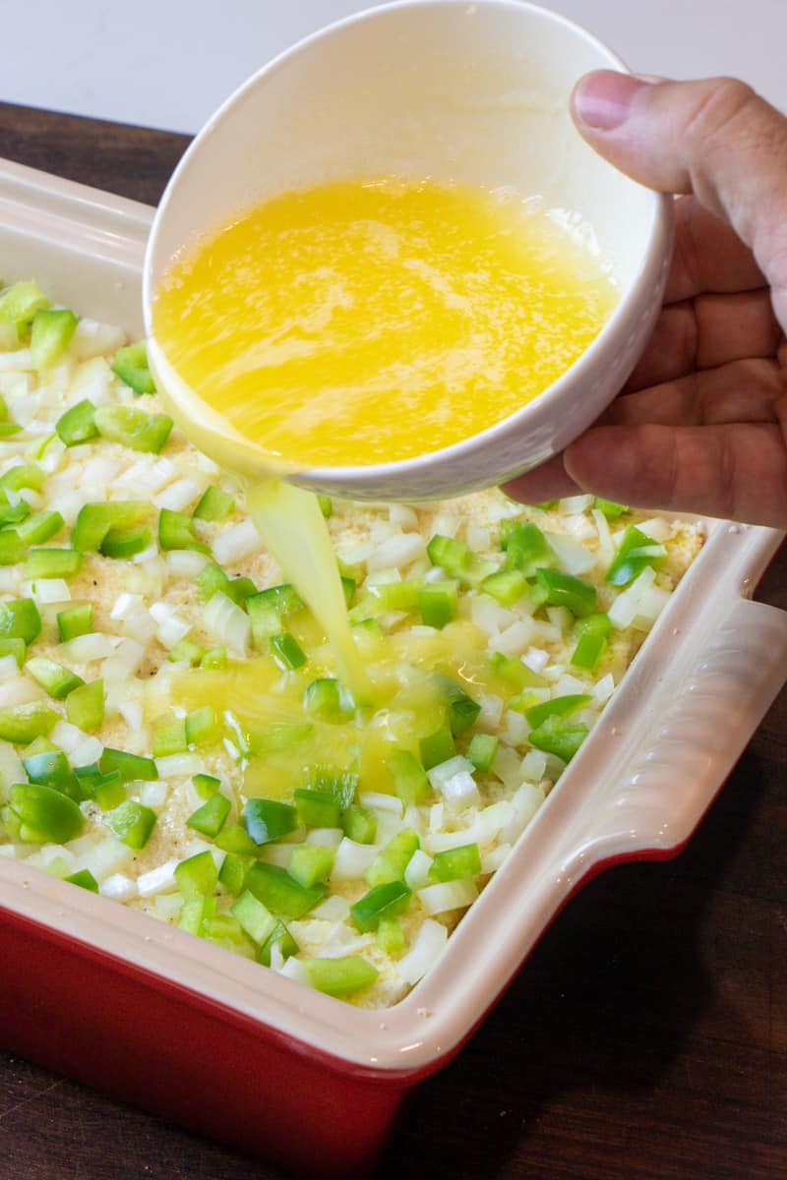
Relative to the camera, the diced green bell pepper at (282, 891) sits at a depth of 45 cm.
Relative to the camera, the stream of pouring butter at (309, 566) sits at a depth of 46 cm.
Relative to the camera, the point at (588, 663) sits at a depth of 49 cm.
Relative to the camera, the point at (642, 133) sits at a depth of 39 cm.
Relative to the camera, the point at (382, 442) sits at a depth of 39 cm.
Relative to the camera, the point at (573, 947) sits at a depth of 48 cm.
